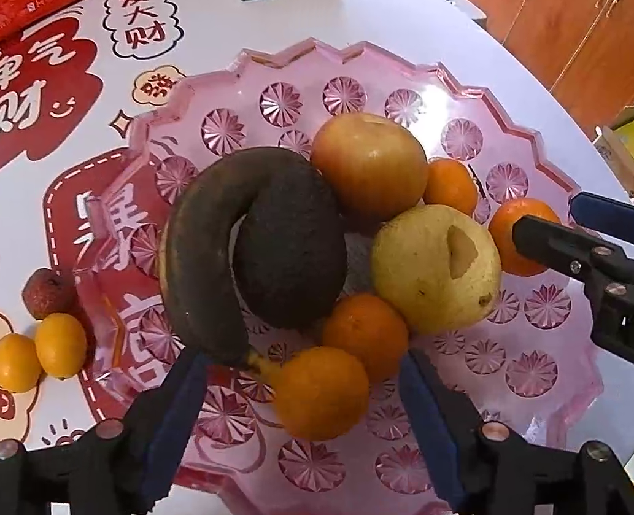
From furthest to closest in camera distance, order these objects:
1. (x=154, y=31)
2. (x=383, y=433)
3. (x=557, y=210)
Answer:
(x=154, y=31) > (x=557, y=210) > (x=383, y=433)

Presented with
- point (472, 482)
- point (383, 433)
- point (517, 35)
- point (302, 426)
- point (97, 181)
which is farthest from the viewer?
point (517, 35)

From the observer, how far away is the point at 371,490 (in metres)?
0.131

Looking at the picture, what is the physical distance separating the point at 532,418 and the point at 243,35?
15.33 inches

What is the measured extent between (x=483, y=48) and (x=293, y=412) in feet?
1.503

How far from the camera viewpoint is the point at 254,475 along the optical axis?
4.83 inches

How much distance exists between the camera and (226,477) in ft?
0.377

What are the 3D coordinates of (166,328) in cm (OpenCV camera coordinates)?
(-6.7, 3.2, 15.6)

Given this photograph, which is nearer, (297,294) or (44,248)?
(297,294)

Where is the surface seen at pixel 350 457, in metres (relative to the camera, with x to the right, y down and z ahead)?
(0.016, 0.087, 0.148)

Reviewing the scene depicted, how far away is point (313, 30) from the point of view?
34.2 centimetres

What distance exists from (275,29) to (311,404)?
1.165ft

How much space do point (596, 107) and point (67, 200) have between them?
5.949 feet

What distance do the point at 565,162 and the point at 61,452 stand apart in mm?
425

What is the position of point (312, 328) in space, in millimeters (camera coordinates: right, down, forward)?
(-2, 36, 193)

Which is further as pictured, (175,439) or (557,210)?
(557,210)

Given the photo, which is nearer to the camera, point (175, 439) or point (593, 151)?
point (175, 439)

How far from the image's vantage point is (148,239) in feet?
0.554

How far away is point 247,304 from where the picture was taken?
176 mm

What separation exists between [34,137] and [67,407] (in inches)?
9.01

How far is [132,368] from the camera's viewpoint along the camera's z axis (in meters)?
0.129

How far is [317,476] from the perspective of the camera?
0.134 meters

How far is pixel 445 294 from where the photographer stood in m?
0.170
